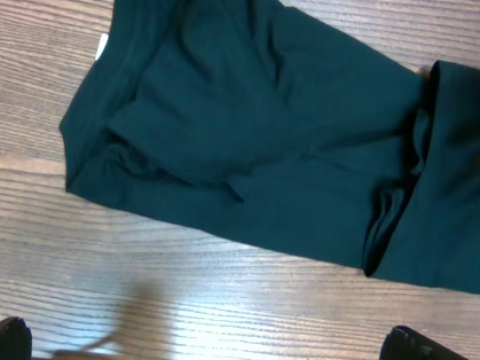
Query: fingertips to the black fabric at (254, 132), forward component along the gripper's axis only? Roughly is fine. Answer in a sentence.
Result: It's 30 centimeters.
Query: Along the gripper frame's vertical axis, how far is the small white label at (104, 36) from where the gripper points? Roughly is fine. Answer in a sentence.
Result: Go 6 centimeters up.
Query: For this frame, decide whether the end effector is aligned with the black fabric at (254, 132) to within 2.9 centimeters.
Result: No.
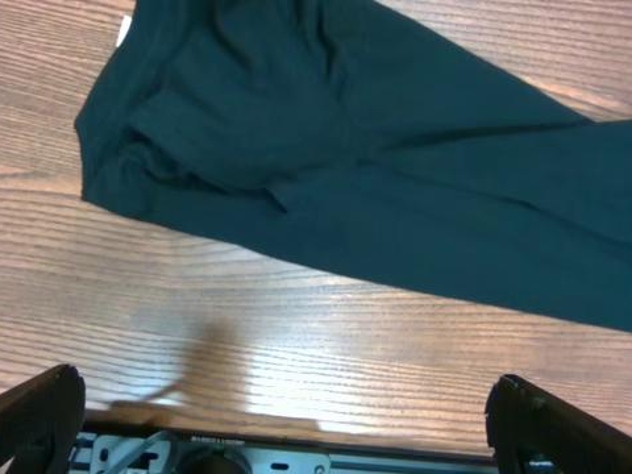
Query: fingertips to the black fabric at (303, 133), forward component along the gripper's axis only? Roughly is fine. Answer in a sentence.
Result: It's 30 centimeters.
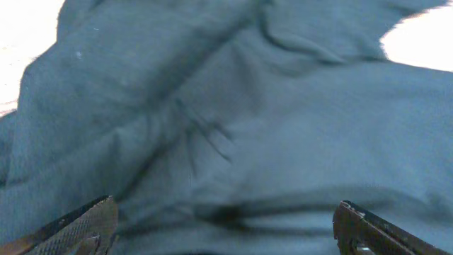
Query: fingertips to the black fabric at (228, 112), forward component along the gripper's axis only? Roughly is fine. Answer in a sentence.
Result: It's 11 centimeters.
